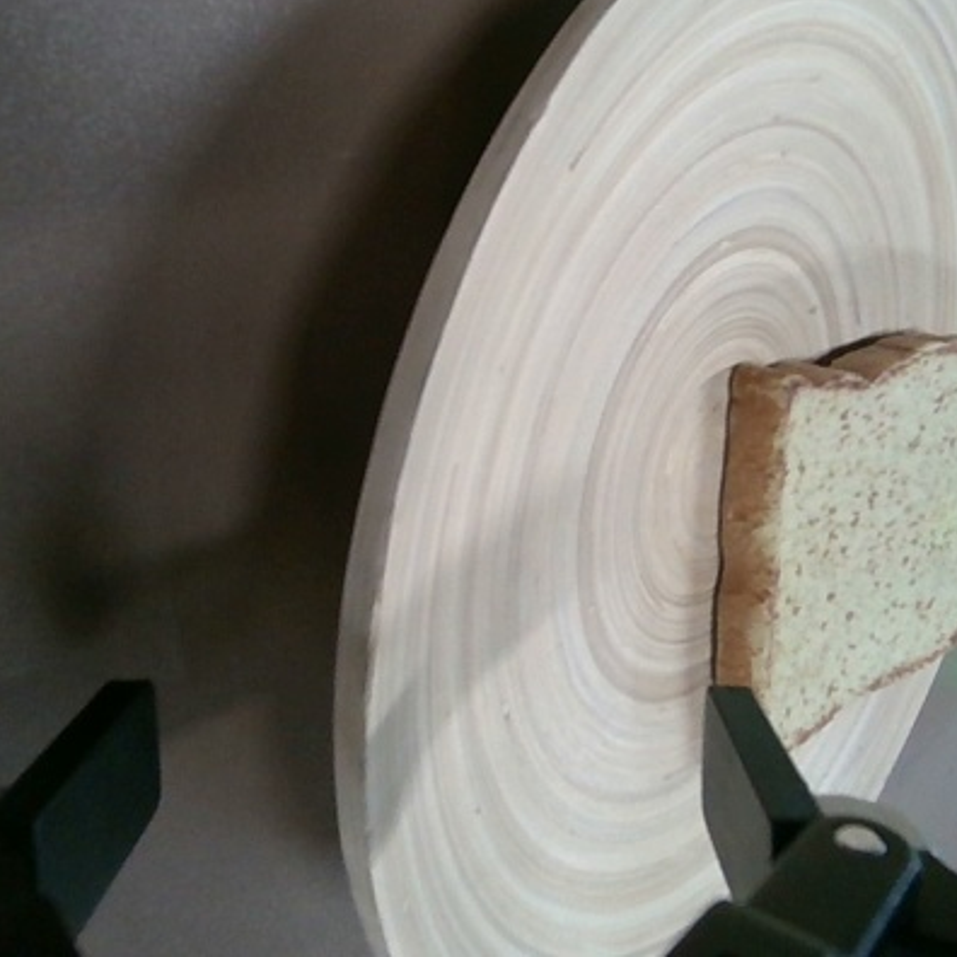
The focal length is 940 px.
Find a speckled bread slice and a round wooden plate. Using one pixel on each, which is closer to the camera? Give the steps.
Speckled bread slice: at (880, 467), depth ≈ 27.4 cm
Round wooden plate: at (767, 153), depth ≈ 22.2 cm
Compare the depths: 22.2 < 27.4
Closer: round wooden plate
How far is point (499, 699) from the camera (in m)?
0.19
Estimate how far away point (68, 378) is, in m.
0.14
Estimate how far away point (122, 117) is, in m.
0.14
